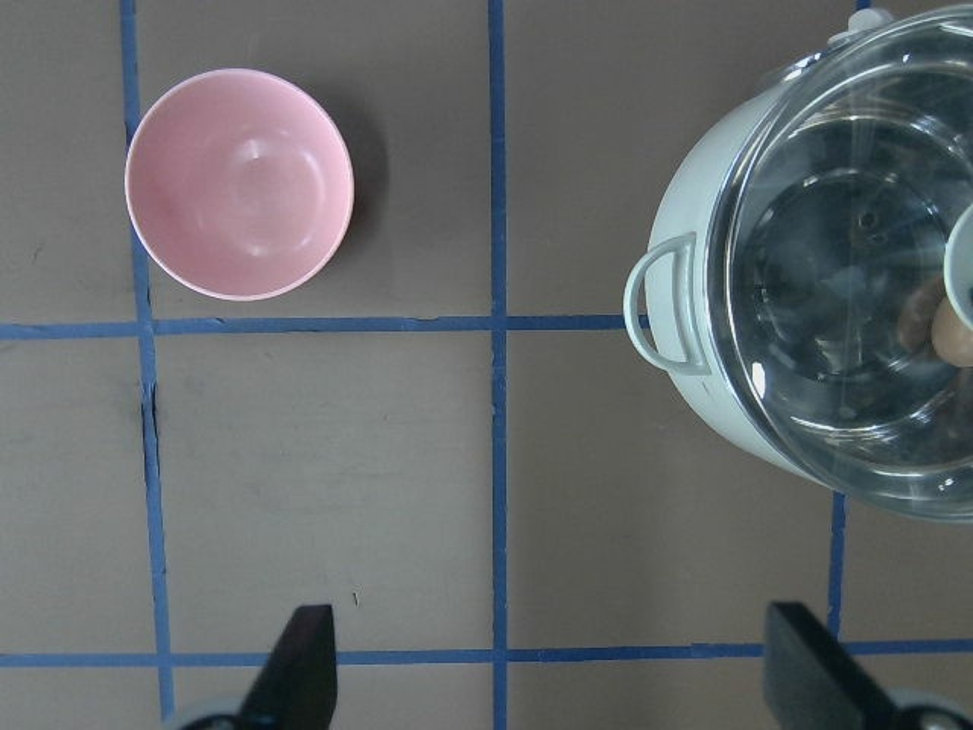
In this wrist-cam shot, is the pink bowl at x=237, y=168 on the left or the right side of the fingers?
left
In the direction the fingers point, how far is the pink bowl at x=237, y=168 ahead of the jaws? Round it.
0.32 metres
